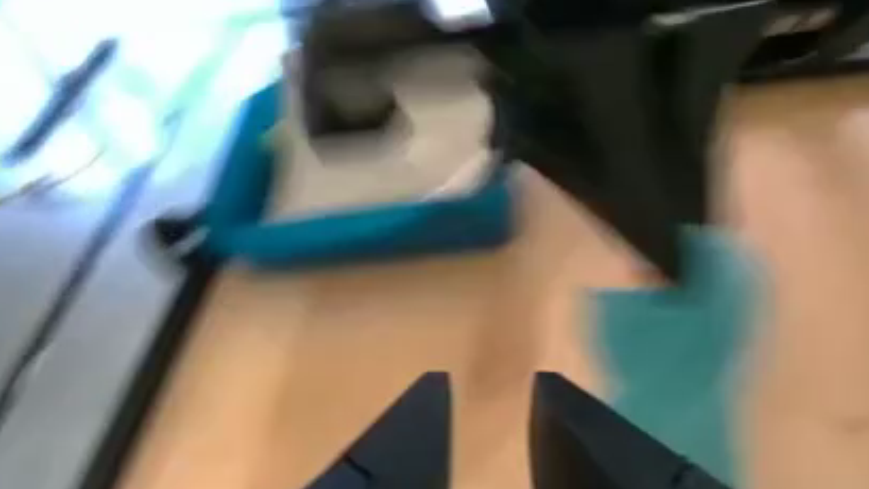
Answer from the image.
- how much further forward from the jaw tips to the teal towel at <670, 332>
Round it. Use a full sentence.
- The approach depth from the fingertips to the teal towel at <670, 332> is about 31 cm.
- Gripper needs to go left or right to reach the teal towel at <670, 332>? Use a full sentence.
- From the hand's current position, the teal towel at <670, 332> is to the right.
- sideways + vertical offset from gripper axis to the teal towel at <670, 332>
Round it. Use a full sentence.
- In the gripper frame, pointing the fingers straight at the teal towel at <670, 332> calls for a shift of 14 cm right and 13 cm down.
